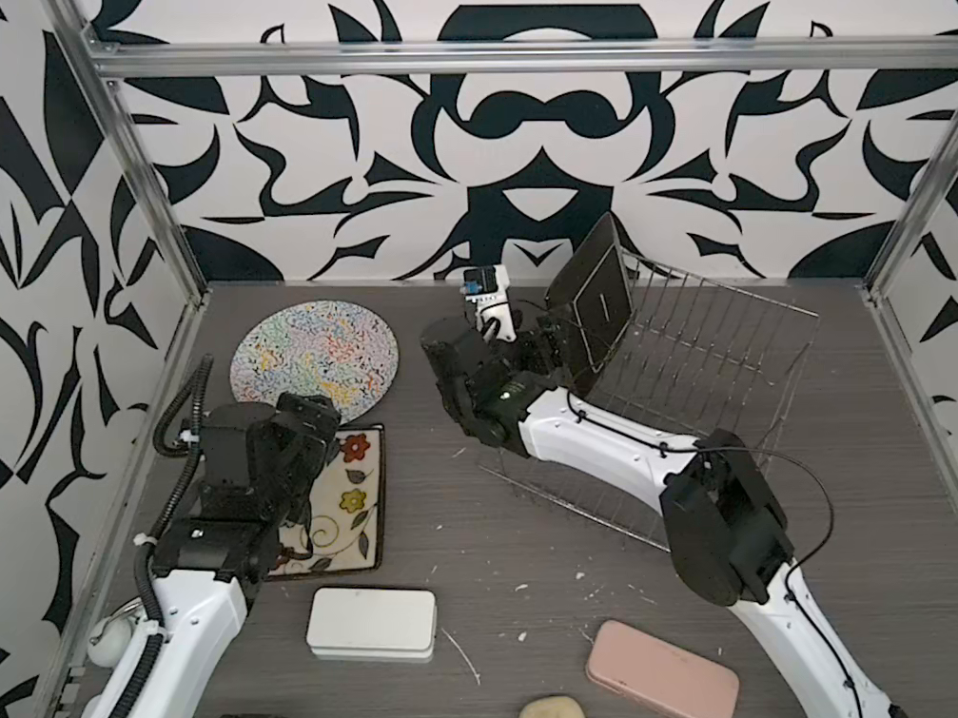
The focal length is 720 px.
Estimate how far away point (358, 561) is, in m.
0.887
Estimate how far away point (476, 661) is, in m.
0.847
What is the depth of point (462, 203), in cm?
116.9
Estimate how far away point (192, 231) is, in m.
1.205
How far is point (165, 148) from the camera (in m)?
1.080
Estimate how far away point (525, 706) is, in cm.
78.3
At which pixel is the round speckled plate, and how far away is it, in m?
(346, 353), 1.138 m
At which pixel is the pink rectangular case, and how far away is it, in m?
(698, 688), 0.802 m
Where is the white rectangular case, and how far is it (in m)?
(350, 625), 0.831 m
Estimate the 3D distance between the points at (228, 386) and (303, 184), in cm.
33.7
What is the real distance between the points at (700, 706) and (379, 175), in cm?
85.3
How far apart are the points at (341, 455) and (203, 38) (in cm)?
58.6
